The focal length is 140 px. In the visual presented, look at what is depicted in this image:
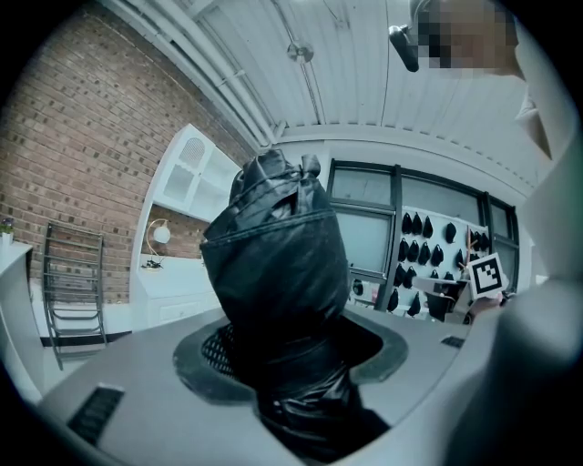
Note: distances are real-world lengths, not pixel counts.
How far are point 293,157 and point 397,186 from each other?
1.539m

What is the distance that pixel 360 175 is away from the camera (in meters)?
1.990

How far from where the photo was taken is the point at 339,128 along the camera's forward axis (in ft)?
5.337

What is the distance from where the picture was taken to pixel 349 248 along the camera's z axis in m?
1.753

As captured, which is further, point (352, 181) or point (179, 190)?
point (352, 181)

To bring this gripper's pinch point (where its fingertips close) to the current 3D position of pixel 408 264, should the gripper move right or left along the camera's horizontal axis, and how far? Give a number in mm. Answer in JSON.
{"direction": "right", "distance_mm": 1505}

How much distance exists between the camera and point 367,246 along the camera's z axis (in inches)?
65.92

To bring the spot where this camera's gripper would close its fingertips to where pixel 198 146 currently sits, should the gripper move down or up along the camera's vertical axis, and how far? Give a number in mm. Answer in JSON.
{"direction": "up", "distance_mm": 812}

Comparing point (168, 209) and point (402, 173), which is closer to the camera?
point (168, 209)

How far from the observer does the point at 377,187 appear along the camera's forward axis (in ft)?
6.146

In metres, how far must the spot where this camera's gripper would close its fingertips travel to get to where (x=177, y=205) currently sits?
1.236

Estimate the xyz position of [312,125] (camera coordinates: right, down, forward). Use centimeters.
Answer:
(31.5, -165.5, 177.6)

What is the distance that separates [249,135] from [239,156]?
34.0cm

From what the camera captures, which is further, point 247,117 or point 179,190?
point 247,117

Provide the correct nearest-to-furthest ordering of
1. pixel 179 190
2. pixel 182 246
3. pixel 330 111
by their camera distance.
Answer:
1. pixel 179 190
2. pixel 182 246
3. pixel 330 111

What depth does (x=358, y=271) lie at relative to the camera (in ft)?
5.178

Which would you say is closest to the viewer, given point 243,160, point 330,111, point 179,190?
point 179,190

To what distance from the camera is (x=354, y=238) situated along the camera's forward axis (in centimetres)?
175.3

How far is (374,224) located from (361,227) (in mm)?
195

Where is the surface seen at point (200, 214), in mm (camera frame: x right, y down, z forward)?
(-1009, -209, 1354)

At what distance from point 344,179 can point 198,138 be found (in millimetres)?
2018

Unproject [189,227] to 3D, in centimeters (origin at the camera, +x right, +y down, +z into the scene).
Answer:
(-113.2, -5.8, 132.2)

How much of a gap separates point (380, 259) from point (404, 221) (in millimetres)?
617

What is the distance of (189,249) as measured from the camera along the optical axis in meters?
1.342

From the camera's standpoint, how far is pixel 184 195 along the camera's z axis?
989 millimetres

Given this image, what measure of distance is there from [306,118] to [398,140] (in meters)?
1.328

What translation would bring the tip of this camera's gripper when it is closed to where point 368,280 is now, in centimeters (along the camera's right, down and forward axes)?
(92.9, 53.4, 141.2)
